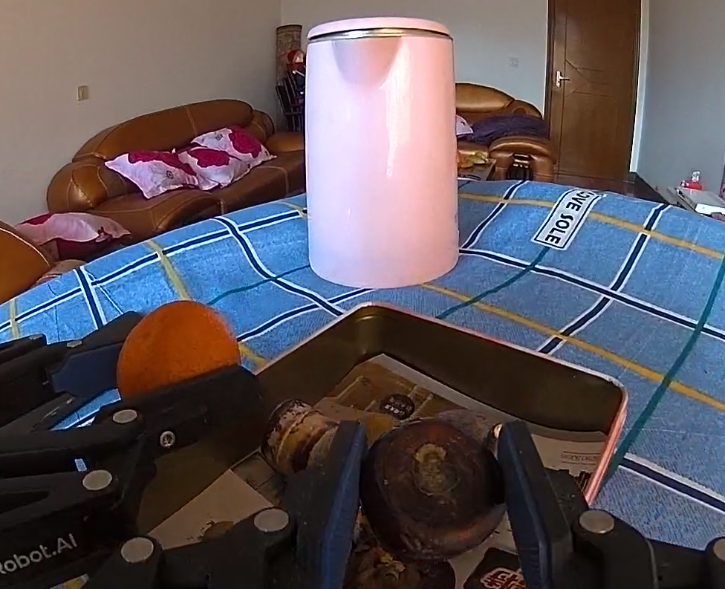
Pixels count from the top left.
Judging by eye, the surface at [402, 113] is 32.0 centimeters from the camera.
From the lens, the surface at [532, 380] is about 20.5 centimeters away.
Relative to the camera, the surface at [495, 162] sits at a depth of 299.6 centimeters.
Taking depth into account, the surface at [199, 67] and the surface at [495, 162] are 241.7 centimeters apart.
